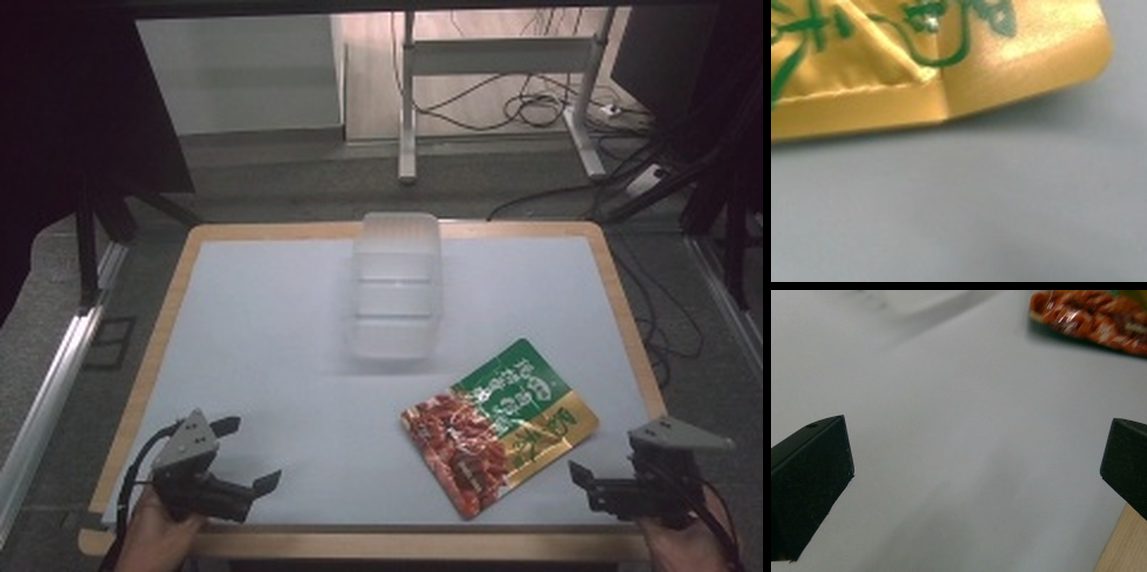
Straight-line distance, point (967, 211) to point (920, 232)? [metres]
0.015 metres
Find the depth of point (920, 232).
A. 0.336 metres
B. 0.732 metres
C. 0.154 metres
C
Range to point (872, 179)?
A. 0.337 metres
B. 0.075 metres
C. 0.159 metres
C
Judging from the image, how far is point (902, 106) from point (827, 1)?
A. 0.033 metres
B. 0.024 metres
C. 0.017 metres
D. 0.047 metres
D
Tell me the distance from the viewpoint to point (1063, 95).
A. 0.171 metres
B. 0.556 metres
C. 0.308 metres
A
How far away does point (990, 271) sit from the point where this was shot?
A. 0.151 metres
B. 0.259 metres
A
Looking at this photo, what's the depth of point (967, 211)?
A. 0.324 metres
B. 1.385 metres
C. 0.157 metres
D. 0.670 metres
C
